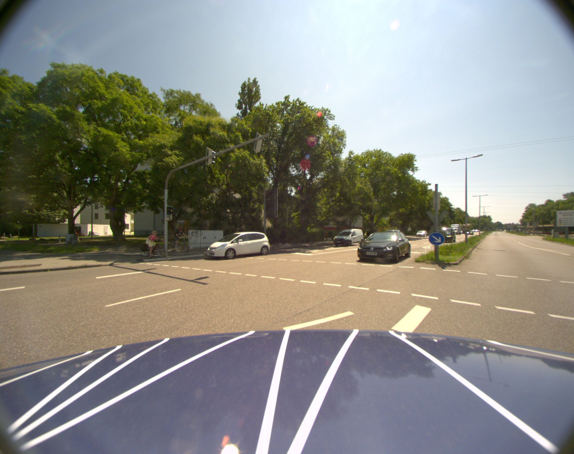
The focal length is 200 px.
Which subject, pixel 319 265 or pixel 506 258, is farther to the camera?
pixel 506 258

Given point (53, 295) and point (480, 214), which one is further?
point (480, 214)

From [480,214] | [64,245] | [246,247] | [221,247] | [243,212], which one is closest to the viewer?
[221,247]

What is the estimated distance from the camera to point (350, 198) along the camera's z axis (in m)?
30.8

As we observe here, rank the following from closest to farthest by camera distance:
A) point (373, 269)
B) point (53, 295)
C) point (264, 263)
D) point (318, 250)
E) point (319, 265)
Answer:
point (53, 295) → point (373, 269) → point (319, 265) → point (264, 263) → point (318, 250)

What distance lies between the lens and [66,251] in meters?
14.1

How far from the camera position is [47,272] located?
856cm

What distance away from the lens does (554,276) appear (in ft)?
23.4

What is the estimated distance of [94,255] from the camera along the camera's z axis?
13160 millimetres

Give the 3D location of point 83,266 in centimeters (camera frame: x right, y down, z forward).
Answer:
(-965, 173, 952)

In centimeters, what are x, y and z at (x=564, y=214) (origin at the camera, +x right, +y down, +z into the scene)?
(4076, -214, 2977)

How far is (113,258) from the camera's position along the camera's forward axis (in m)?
12.2

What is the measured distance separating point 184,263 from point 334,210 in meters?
25.0

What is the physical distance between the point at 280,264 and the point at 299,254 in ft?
13.0

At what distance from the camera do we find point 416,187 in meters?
40.6

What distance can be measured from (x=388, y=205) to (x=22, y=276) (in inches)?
2269

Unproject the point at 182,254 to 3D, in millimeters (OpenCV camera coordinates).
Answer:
(-6762, 1616, 12849)

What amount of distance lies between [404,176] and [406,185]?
4096 mm

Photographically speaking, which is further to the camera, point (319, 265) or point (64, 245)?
point (64, 245)

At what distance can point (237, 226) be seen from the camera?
62.7 feet

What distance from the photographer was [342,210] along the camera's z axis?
107ft

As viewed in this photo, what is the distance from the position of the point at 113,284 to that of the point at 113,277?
1345 millimetres

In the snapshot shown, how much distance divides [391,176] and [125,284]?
4233cm
